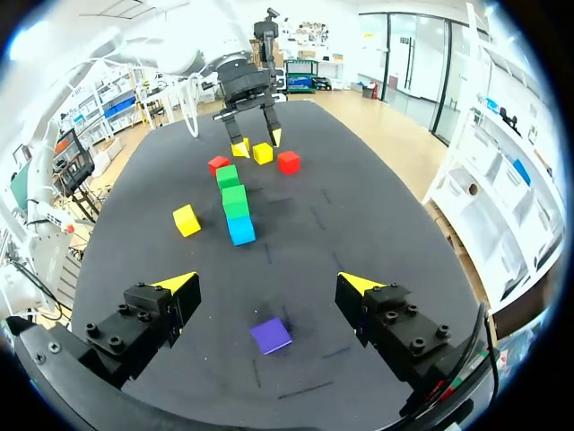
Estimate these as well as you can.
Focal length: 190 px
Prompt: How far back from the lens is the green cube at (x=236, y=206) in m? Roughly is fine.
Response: 0.23

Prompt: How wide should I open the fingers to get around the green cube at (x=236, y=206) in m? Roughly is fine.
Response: 0.03

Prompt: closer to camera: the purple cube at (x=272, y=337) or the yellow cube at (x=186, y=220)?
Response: purple cube

